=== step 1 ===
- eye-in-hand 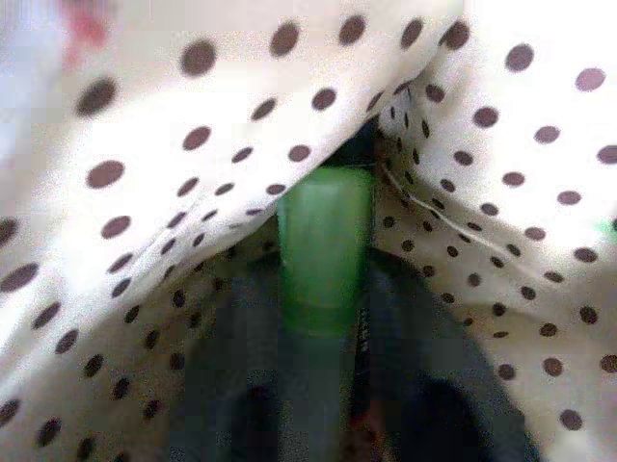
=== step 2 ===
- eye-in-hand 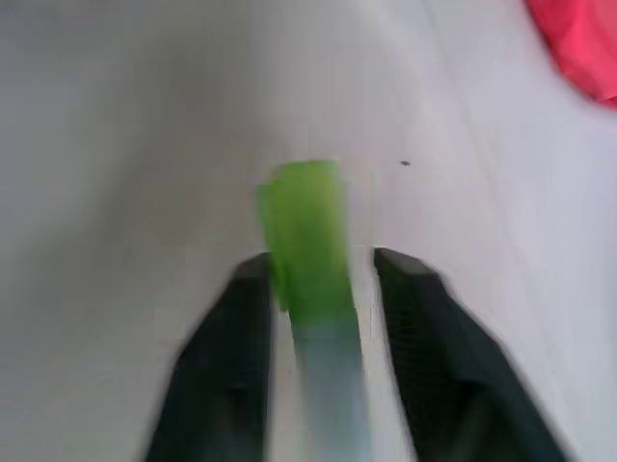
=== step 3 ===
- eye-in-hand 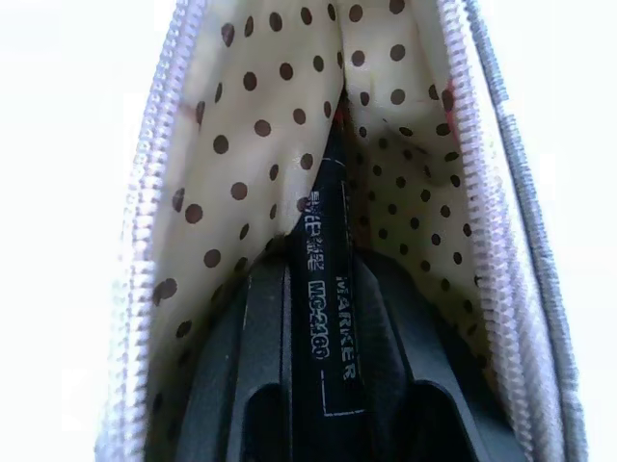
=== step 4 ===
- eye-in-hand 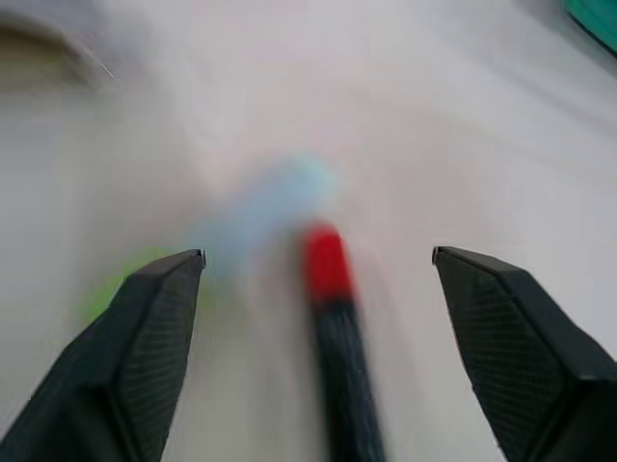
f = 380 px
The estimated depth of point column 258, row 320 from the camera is 14 cm.
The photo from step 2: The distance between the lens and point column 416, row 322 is 7 cm.
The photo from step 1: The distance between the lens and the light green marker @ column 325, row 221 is 8 cm.
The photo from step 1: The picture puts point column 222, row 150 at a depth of 6 cm.
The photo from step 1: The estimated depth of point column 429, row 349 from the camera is 6 cm.
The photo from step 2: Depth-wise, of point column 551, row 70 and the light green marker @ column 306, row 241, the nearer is the light green marker @ column 306, row 241.
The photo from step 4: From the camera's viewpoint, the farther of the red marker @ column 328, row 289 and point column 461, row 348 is the red marker @ column 328, row 289.
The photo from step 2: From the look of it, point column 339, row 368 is 9 cm from the camera.
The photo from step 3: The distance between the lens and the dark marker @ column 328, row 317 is 8 cm.
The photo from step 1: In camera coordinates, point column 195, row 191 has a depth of 7 cm.
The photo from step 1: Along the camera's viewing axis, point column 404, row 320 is 7 cm out.
